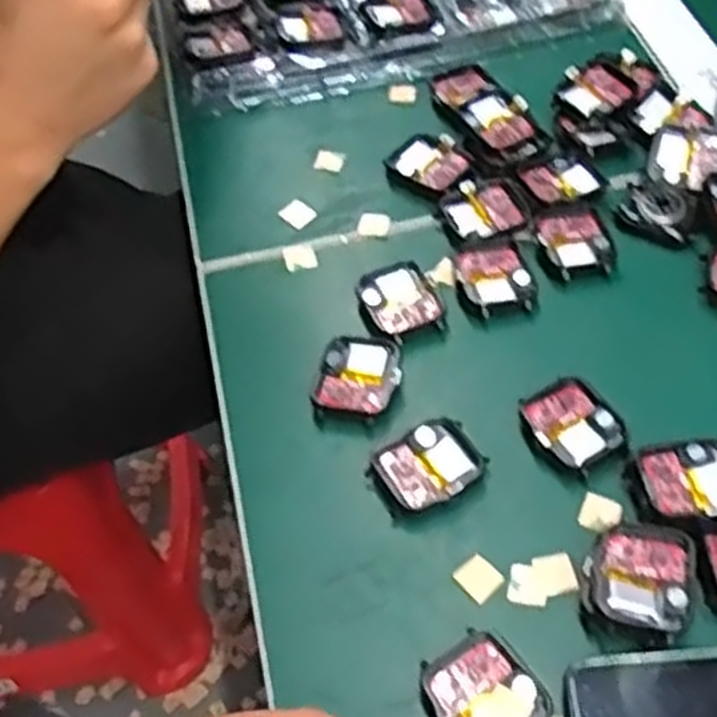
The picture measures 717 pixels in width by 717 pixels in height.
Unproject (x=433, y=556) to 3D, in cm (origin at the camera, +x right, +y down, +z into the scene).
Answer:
(3.1, 8.2, 38.5)

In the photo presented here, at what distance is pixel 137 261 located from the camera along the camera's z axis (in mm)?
643

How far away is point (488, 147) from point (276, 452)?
218mm

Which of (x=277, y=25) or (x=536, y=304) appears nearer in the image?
(x=536, y=304)

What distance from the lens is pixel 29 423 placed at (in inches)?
26.26

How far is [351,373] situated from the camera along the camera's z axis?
1.433 feet

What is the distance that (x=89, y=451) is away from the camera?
700mm

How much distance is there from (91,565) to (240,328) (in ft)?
1.76

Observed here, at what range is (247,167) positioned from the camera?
0.54 m

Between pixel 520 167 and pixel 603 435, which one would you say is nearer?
pixel 603 435

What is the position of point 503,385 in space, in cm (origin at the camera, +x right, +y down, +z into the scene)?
(6.7, 1.3, 42.9)

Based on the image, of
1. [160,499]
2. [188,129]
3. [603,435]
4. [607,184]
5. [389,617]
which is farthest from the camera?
[160,499]

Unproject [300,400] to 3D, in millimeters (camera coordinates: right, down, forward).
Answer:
(-27, 20, 437)

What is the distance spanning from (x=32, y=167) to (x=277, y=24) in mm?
173

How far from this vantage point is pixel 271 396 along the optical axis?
44.0 cm

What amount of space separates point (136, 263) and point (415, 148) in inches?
8.76

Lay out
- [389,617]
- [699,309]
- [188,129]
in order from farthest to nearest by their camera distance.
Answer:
[188,129] > [699,309] > [389,617]

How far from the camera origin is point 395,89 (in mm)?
569

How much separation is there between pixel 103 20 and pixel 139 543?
1.932 feet

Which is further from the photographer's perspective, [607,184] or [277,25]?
[277,25]

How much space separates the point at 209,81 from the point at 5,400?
260 millimetres

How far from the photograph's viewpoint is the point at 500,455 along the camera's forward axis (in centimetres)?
40.9

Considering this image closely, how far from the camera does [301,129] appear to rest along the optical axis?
0.56 meters
